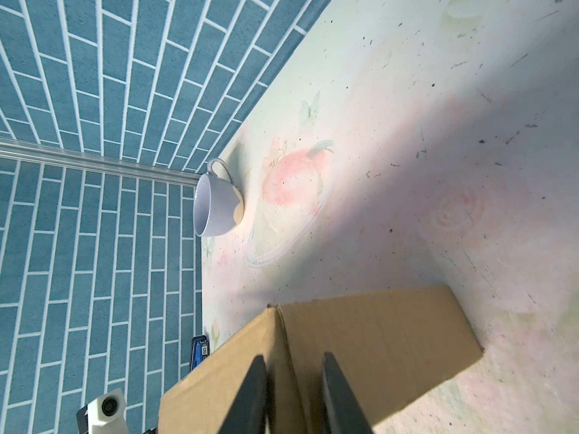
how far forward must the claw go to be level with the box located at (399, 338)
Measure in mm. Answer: 26 mm.
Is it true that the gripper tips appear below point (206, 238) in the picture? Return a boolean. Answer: True.
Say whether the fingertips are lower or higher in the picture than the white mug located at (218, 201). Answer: Lower.
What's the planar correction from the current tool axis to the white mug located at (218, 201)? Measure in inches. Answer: 5 in to the left; 3 in down.
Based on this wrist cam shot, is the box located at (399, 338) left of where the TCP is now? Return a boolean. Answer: False
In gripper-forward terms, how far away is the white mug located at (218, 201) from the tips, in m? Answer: 0.37 m.
